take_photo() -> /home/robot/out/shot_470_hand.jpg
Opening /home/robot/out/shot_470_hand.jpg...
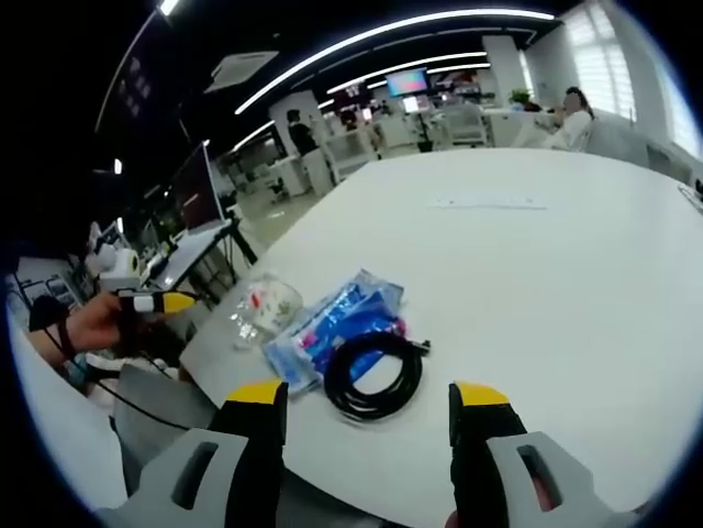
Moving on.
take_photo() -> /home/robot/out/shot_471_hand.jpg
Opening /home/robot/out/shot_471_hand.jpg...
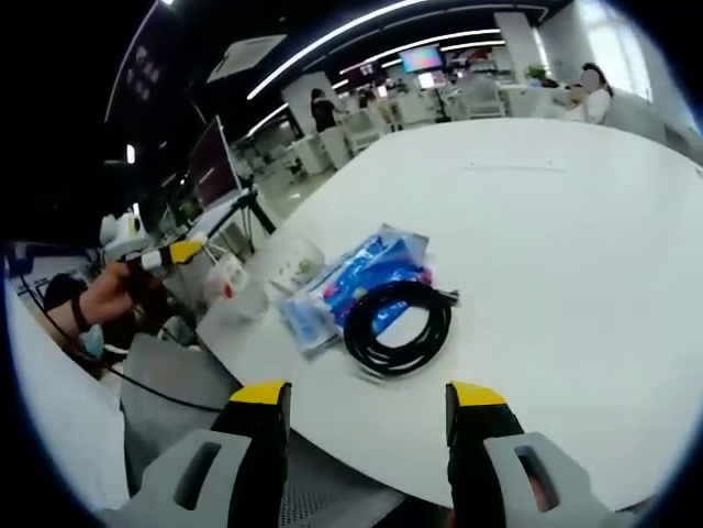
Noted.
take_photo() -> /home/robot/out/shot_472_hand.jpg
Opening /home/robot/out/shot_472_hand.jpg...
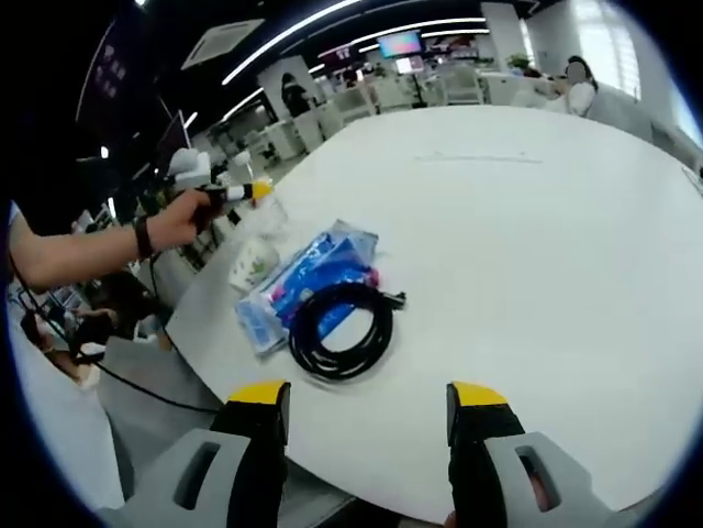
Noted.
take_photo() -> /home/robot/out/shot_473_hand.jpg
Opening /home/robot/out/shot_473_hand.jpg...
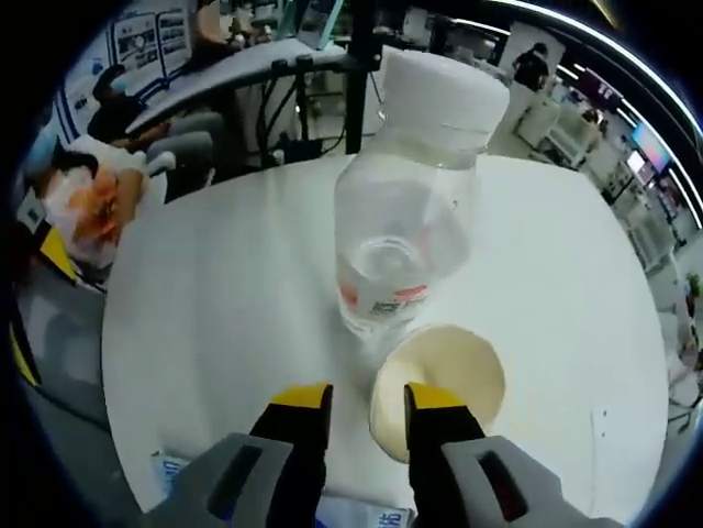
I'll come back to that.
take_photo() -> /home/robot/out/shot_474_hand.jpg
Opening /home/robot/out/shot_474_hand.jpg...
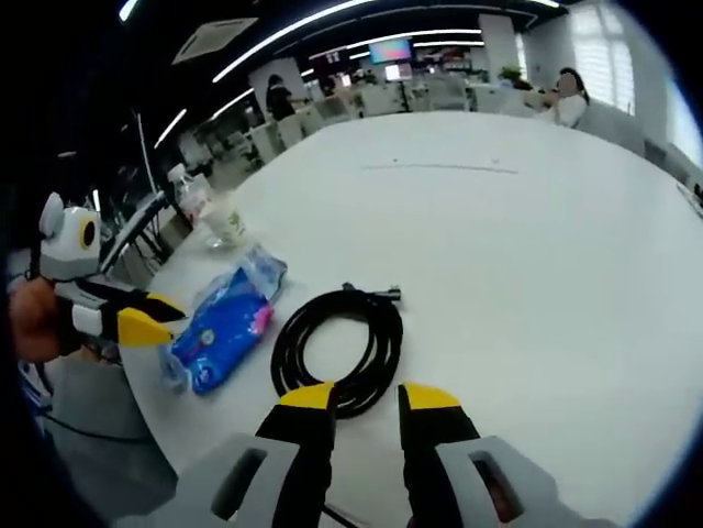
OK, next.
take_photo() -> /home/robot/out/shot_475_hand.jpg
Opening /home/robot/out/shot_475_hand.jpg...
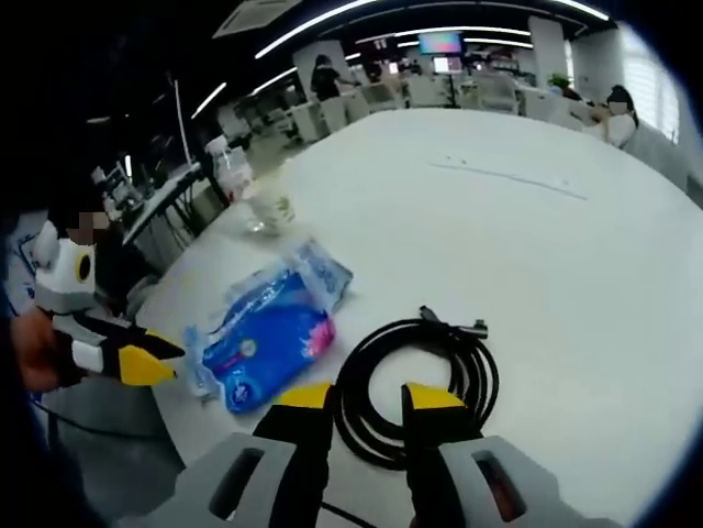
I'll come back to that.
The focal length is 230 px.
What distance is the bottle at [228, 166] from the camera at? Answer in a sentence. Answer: The depth of the bottle at [228, 166] is 0.291 m.
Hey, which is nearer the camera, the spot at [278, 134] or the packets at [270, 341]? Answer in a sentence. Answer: When the spot at [278, 134] and the packets at [270, 341] are compared by distance to the camera, the closer is the packets at [270, 341].
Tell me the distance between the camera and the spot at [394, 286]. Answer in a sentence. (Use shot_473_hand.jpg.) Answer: The z-distance from the camera to the spot at [394, 286] is 0.084 m.
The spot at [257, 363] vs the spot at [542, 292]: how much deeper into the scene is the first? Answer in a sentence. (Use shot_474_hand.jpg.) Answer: The range offset of the spot at [257, 363] beyond the spot at [542, 292] is 0.030 m.
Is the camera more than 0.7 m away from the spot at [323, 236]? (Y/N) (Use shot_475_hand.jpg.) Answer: N
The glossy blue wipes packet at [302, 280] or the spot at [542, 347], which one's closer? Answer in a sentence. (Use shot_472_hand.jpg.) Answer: Comparing the spot at [542, 347] with the glossy blue wipes packet at [302, 280], the nearer to the camera is the spot at [542, 347].
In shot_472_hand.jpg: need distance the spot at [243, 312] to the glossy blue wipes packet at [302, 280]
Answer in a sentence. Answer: From the spot at [243, 312] to the glossy blue wipes packet at [302, 280] it is 0.110 m.
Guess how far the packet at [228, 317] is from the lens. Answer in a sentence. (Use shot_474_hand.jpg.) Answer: The packet at [228, 317] appears at a camera distance of 0.217 m.
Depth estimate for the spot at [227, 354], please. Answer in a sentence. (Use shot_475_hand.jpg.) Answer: The picture puts the spot at [227, 354] at a depth of 0.179 m.
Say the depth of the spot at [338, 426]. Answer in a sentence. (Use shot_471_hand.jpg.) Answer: The range from the camera to the spot at [338, 426] is 0.195 m.
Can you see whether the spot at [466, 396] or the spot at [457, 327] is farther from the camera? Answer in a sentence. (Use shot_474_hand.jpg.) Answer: In terms of distance to the camera, between the spot at [466, 396] and the spot at [457, 327] the larger belongs to the spot at [457, 327].
